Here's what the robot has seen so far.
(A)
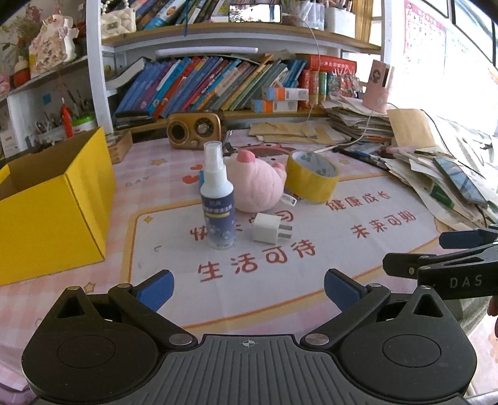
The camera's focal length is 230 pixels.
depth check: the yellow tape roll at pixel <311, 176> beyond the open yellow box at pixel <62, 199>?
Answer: Yes
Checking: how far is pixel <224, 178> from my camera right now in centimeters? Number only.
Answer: 22.0
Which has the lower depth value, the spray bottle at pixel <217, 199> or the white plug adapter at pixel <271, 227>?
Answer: spray bottle
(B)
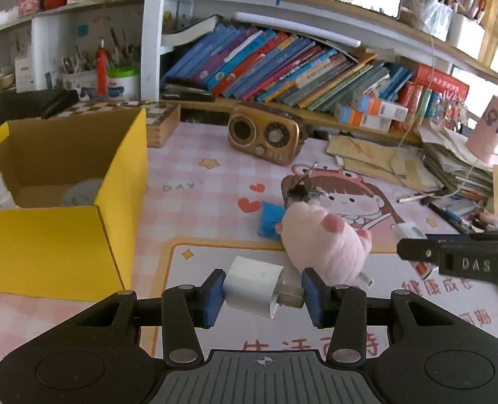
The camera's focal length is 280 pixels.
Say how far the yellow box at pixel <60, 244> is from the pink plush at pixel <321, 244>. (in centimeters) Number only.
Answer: 22.2
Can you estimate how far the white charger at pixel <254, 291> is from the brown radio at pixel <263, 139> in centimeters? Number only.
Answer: 37.9
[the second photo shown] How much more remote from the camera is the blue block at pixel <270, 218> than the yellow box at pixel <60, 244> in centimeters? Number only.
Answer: 15.0
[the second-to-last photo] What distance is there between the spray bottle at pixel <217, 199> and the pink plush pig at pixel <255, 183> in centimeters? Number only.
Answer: 6.3
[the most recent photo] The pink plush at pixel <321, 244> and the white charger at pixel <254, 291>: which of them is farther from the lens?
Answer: pink plush
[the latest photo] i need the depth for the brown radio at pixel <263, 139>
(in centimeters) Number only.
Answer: 47.5
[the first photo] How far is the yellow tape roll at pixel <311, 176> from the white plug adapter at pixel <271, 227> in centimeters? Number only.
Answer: 10.6
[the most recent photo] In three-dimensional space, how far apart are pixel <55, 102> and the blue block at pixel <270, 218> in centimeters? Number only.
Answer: 59.1
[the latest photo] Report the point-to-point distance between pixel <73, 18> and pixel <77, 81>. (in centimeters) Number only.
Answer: 27.9
